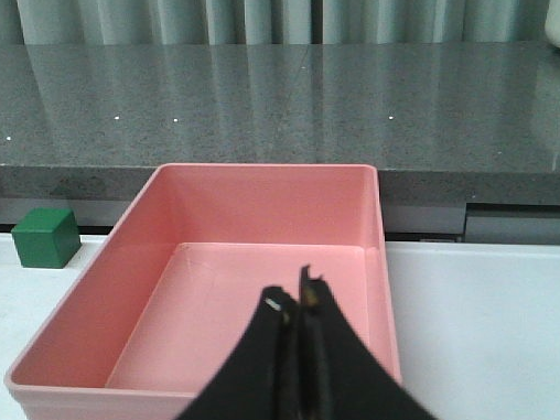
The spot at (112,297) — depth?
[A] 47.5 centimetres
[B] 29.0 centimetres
A
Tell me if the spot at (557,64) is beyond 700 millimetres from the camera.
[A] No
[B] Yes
B
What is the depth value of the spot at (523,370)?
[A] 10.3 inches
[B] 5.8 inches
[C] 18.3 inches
C
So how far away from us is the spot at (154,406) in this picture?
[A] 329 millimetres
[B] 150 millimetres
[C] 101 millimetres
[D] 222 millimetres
A
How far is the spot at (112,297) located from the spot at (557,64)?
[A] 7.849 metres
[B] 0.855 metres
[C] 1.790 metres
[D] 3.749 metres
B
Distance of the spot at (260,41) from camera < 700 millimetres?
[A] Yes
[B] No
B
